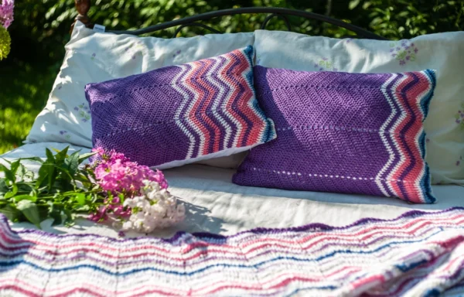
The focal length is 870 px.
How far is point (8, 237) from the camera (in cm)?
173.6
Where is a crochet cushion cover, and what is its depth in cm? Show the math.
Position in the image: (343, 134)
Edge pixels: (252, 149), (424, 135)
Size in pixels = √((424 − 252)² + (149 − 135)²) = 173 px
Actual size ≈ 42.1 cm
Distance from the camera = focal length × actual size / size in pixels = 870 × 42.1 / 173 = 211.7 cm
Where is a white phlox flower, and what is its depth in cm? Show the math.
Position in the image: (152, 209)
Edge pixels: (120, 224), (182, 204)
Size in pixels = √((182 − 120)² + (224 − 204)²) = 65 px
Actual size ≈ 13.9 cm
Distance from the camera = focal length × actual size / size in pixels = 870 × 13.9 / 65 = 186.0 cm
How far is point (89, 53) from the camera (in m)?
2.480
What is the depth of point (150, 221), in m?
1.810
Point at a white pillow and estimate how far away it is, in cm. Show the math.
Position in the image: (110, 66)
Edge pixels: (25, 142), (252, 32)
Size in pixels = √((252 − 25)² + (142 − 32)²) = 252 px
Actual size ≈ 71.5 cm
Distance from the camera = focal length × actual size / size in pixels = 870 × 71.5 / 252 = 246.8 cm
